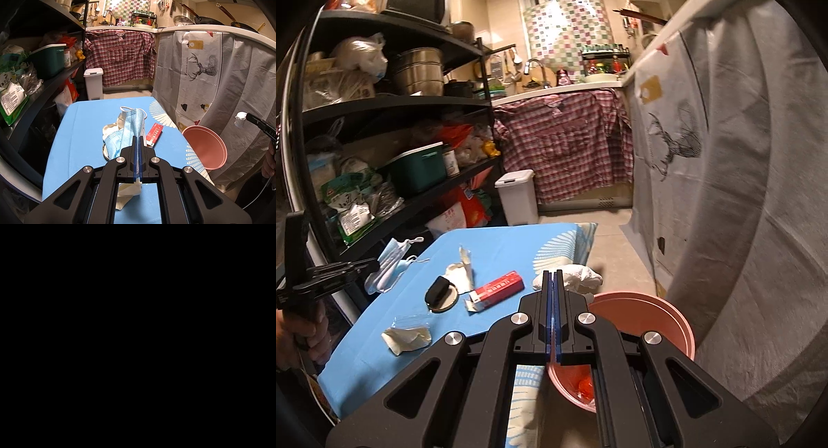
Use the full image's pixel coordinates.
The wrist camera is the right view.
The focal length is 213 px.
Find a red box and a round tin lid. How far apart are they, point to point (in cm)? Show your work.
Red box: pixel (499, 286), depth ≈ 37.9 cm
Round tin lid: pixel (448, 301), depth ≈ 37.5 cm
Gap in the image plane ≈ 12.0 cm
Depth gap = 37.9 - 37.5 = 0.4 cm
Straight-line distance = sqrt(gap in the image plane^2 + depth gap^2) = sqrt(12.0^2 + 0.4^2) = 12.0 cm
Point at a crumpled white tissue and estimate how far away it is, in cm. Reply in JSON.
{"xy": [580, 275], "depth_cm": 13.7}
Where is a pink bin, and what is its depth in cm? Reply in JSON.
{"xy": [648, 310], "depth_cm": 36.6}
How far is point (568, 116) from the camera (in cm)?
111.6
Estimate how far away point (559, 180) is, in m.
1.29
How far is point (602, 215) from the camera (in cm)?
135.1
